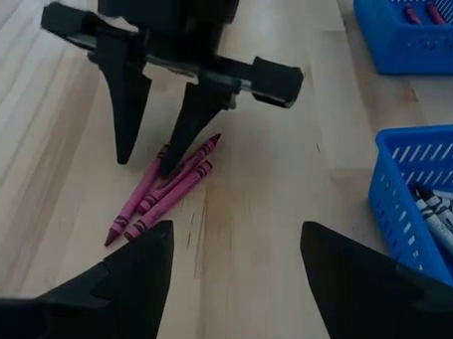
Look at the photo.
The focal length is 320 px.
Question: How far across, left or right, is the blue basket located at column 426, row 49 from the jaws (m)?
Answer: right: 0.18

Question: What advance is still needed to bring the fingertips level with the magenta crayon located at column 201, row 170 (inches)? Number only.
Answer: 5

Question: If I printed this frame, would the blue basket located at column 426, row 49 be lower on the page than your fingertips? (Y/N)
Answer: N

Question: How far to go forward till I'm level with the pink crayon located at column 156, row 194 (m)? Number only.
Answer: 0.12

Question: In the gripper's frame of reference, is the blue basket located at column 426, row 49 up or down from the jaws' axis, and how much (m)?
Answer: up: 0.07

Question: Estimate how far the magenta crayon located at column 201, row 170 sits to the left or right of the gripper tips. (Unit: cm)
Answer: left: 2

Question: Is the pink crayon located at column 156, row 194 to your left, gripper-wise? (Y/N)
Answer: Y

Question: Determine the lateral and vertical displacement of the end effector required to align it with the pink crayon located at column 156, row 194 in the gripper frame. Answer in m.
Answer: left: 0.05, down: 0.03

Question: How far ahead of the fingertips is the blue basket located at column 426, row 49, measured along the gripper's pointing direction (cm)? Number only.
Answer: 20

